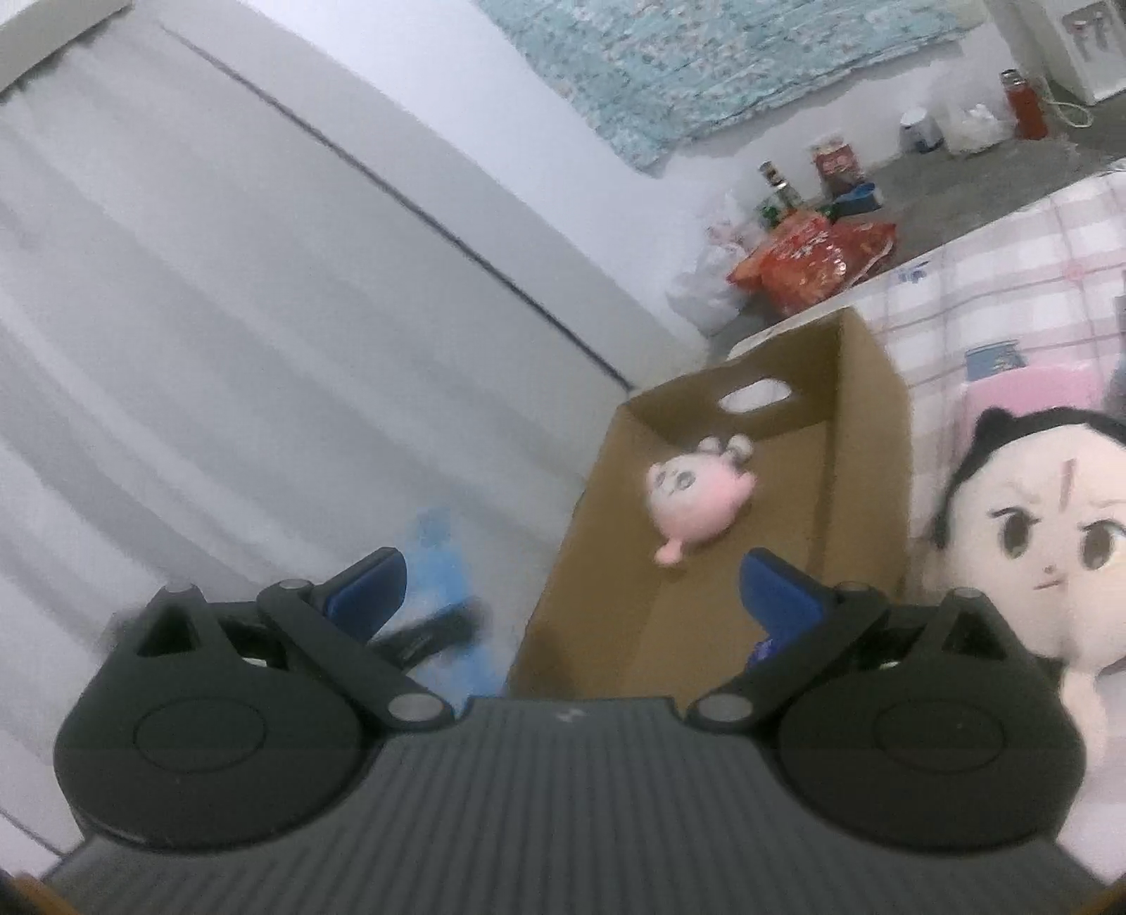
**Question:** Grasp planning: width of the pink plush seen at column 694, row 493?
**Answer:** The width across the pink plush seen at column 694, row 493 works out to 108 millimetres.

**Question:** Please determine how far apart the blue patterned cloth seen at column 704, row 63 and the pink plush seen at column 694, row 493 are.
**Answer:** The Euclidean distance from the blue patterned cloth seen at column 704, row 63 to the pink plush seen at column 694, row 493 measures 1465 millimetres.

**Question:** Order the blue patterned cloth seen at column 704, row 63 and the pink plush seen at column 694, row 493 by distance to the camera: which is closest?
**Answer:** For the blue patterned cloth seen at column 704, row 63 versus the pink plush seen at column 694, row 493, closer to the camera is the pink plush.

